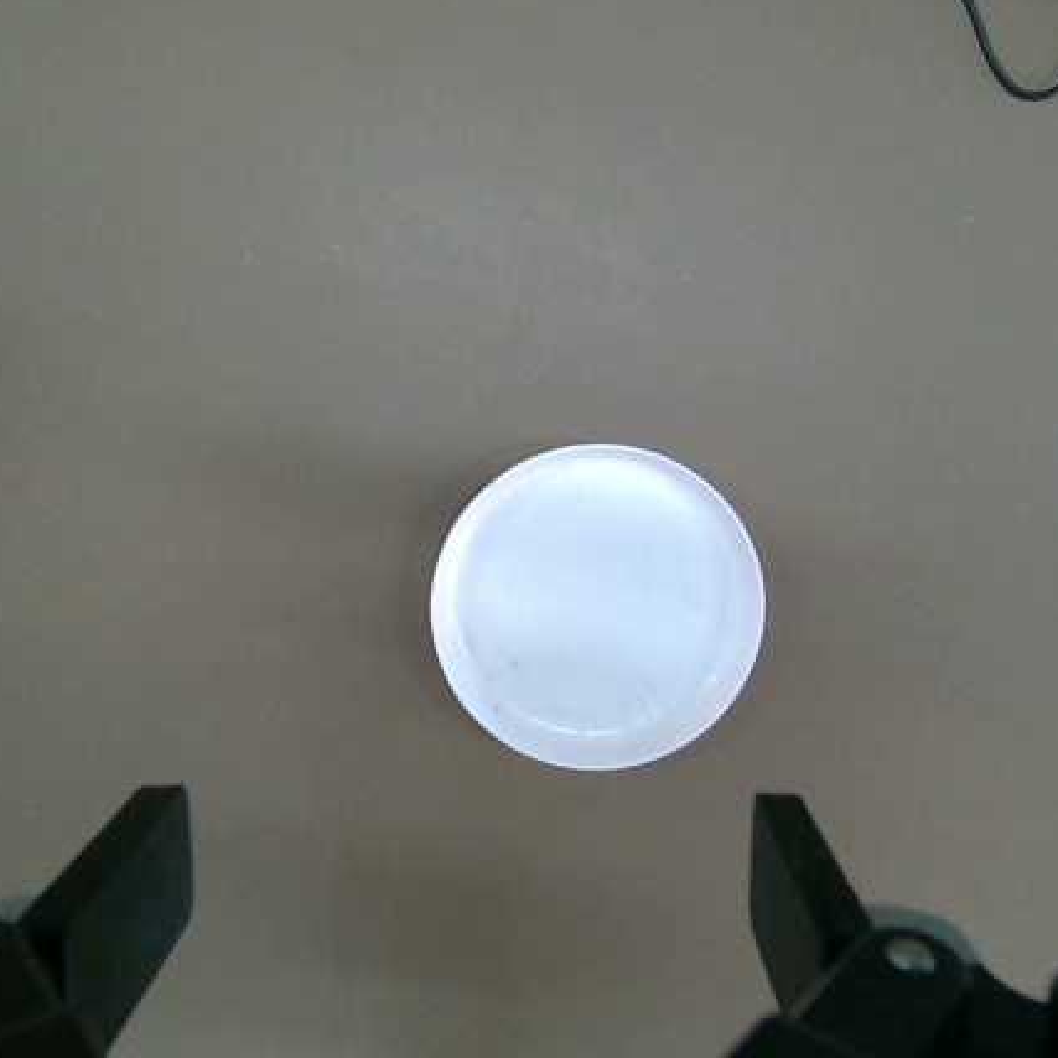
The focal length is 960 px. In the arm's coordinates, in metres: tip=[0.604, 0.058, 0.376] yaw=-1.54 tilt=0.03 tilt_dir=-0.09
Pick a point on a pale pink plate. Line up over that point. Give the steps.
Pale pink plate: pixel (600, 603)
Spot straight below the gripper: (516, 516)
Gap right in the image ≈ 0.047 m
Gap up in the image ≈ -0.050 m
Image right, in the arm's axes = (cos(yaw), sin(yaw)) = (cos(-1.54), sin(-1.54)) = (0.031, -1.000)
Image up, in the arm's axes = (-sin(yaw), cos(yaw)) = (1.000, 0.031)
Move = gap right · image right + gap up · image up = 0.047 · (0.031, -1.000) + (-0.050) · (1.000, 0.031) = (-0.049, -0.049) m
New position = tip + move = (0.604, 0.058) + (-0.049, -0.049) = (0.555, 0.009) m
Distance to move = √((-0.049)² + (-0.049)²) = 0.069 m
Lined up to begin with (within 0.02 m)? 0.069 ≥ 0.02, so no
